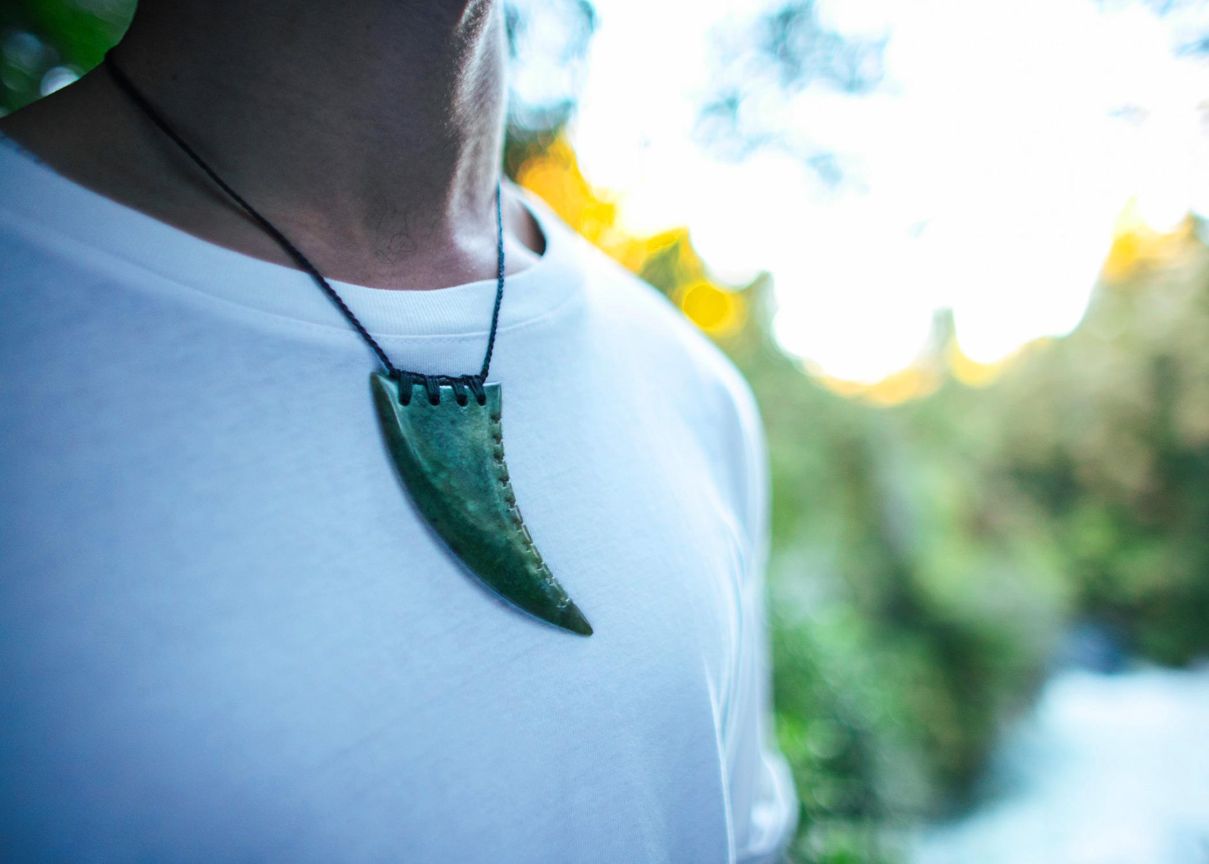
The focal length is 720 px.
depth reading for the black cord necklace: 219 mm.
